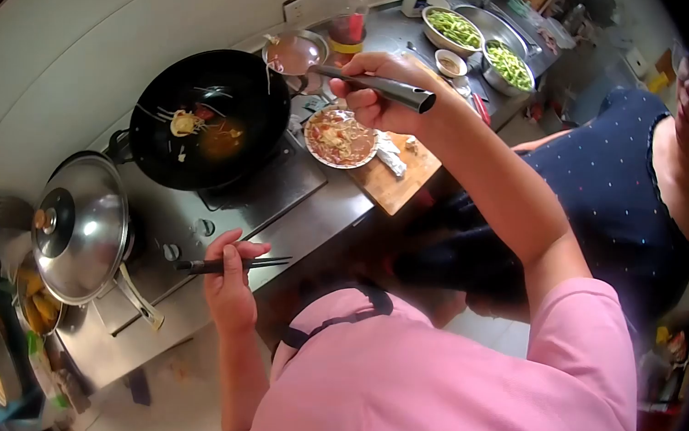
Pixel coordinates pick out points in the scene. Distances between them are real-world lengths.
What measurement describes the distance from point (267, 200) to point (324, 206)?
0.14 m

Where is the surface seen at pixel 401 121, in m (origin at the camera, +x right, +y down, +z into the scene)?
(0.058, -0.091, 0.263)

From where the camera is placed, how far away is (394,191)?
702 millimetres

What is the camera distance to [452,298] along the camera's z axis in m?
1.39

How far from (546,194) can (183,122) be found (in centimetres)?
71.5

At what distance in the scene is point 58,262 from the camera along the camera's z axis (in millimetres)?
358

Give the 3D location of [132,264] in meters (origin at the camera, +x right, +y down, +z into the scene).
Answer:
(-0.567, 0.131, 0.595)

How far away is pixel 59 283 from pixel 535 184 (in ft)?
2.77

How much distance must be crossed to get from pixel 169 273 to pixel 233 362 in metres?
0.51

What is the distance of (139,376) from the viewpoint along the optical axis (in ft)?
3.31

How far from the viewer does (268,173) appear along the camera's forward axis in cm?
67.5

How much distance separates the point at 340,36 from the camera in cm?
69.1

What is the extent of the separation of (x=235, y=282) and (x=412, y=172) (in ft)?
1.85

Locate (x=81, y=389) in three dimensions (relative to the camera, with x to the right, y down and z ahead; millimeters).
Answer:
(-712, 501, 406)

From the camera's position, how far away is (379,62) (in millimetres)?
244

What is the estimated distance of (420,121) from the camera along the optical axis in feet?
0.83

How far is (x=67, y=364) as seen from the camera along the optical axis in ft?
1.39
